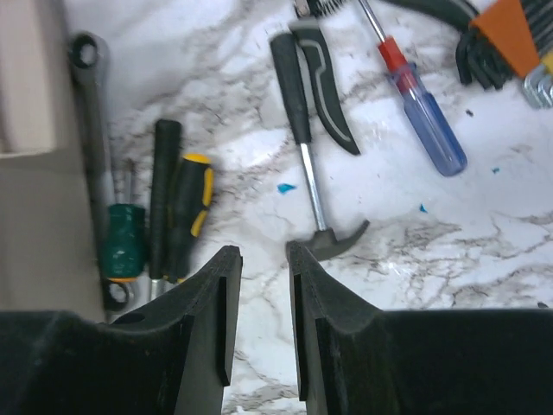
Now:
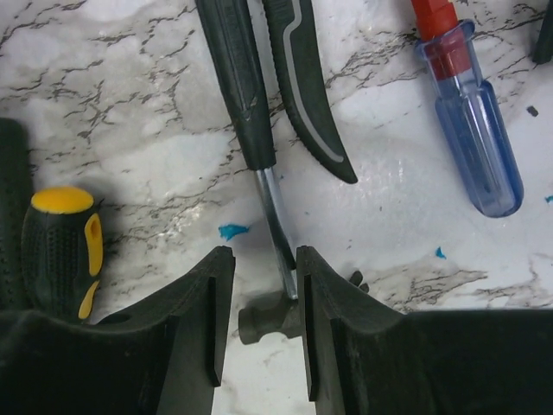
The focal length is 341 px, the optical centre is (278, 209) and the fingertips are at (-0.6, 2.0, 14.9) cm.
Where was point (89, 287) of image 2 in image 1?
[200, 211]
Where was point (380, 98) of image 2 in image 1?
[373, 108]
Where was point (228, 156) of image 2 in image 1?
[286, 142]
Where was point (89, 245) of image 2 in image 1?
[205, 184]
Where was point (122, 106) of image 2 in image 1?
[231, 115]
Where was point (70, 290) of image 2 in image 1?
[192, 209]
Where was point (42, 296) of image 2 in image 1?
[178, 210]
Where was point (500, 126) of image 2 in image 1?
[442, 117]
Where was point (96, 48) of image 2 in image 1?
[223, 87]
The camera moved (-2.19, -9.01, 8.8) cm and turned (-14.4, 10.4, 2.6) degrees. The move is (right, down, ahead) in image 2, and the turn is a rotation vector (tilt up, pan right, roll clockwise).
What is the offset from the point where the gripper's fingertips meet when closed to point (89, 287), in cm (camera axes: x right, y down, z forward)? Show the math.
In image 1: (200, 211)
Lens distortion: small
Without the rotation = (200, 211) rotated by (14.4, -10.4, -2.6) degrees = (126, 126)
Shift in y = 126 − 287 = -161 px
Pixels from centre = 126 − 209 = -83 px
Depth = (focal length × move down − pixels from centre × move ahead) ÷ shift = (341 × (-9.01) − (-83) × 8.8) ÷ (-161) = (-3072.41 − (-730.4)) ÷ (-161) = -2342.01 ÷ (-161) = 14.5 cm
Right of the camera ≈ -8.2 cm
Down from the camera ≈ 3.4 cm
Offset = (right, down, depth) − fingertips = (-8.2, 3.4, 14.5) − (-0.6, 2.0, 14.9) = (-7.6, 1.4, -0.4) cm
Is that point where the fingertips would close? no
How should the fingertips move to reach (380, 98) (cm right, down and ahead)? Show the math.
In image 1: (373, 108)
Lens distortion: small
Without the rotation = (373, 108) rotated by (14.4, -10.4, -2.6) degrees = (309, 7)
Shift in y = 7 − 98 = -91 px
Pixels from centre = 7 − 209 = -202 px
Depth = (focal length × move down − pixels from centre × move ahead) ÷ shift = (341 × (-9.01) − (-202) × 8.8) ÷ (-91) = (-3072.41 − (-1777.6)) ÷ (-91) = -1294.81 ÷ (-91) = 14.2 cm
Right of the camera = (x − centre x) × depth ÷ focal length = (380 − 278) × 14.2 ÷ 341 = 4.2 cm
Down from the camera = (y − centre y) × depth ÷ focal length = (98 − 209) × 14.2 ÷ 341 = -4.6 cm
Offset = (right, down, depth) − fingertips = (4.2, -4.6, 14.2) − (-0.6, 2.0, 14.9) = (4.8, -6.6, -0.7) cm
Is that point where the fingertips would close? no
